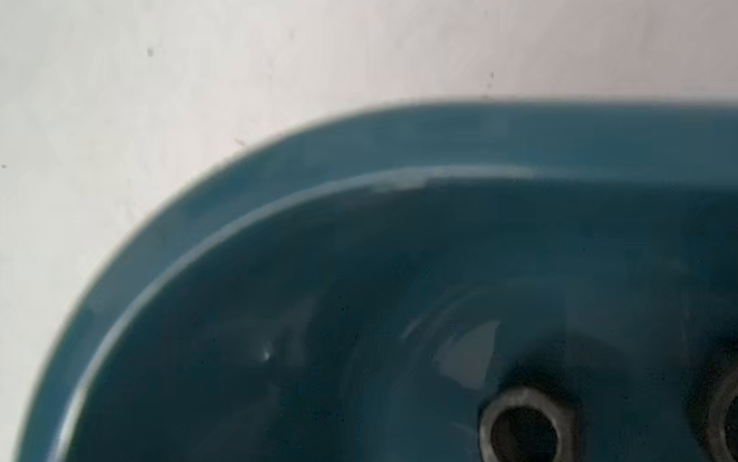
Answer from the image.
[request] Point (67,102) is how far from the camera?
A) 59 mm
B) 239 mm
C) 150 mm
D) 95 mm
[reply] C
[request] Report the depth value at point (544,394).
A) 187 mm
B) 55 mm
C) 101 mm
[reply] C
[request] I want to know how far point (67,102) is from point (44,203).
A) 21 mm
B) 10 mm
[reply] A
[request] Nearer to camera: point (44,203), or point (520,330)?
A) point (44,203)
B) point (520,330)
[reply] B
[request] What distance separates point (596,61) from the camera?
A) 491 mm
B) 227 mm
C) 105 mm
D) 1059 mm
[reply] C
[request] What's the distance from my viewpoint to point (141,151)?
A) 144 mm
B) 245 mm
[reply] A
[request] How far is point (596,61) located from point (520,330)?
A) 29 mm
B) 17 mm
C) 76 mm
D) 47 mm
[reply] D
